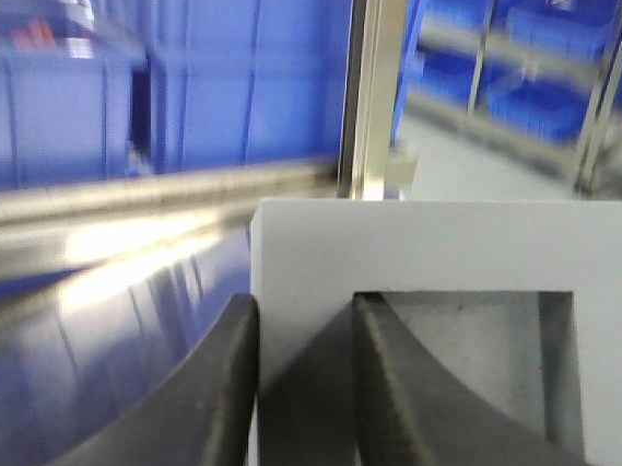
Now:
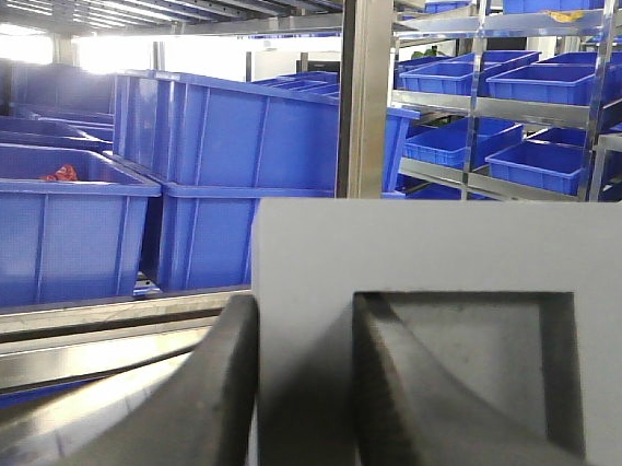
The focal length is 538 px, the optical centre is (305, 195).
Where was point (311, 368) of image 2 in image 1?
moved
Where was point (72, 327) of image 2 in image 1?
[60, 214]
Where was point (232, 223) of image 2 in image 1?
[230, 96]
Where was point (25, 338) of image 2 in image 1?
[10, 225]
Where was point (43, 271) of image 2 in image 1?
[20, 150]
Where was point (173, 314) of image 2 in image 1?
[169, 199]
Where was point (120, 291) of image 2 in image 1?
[110, 171]
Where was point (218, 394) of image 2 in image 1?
on the gripper
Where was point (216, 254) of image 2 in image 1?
[215, 131]
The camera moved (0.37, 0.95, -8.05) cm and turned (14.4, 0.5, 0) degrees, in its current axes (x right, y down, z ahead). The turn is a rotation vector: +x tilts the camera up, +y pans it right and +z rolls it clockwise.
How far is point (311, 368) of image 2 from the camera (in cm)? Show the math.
Same point in image 1: it moved, so can't triangulate
Depth by eye ≈ 10.9 cm
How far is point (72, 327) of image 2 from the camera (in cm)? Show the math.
Same point in image 1: (60, 214)
Lens distortion: small
With the camera's turn undone = (60, 214) rotated by (-14.4, -0.5, 0) degrees = (44, 354)
Disparity in x = 44 - 72 = -28 px
Pixels from centre = 44 - 305 = -261 px
Depth = (focal length * move right - pixels from centre * move ahead) / disparity = (538 * 0.37 - (-261) * (-8.05)) / (-28) = (199.06 - 2101.05) / (-28) = -1901.99 / (-28) = 67.9 cm
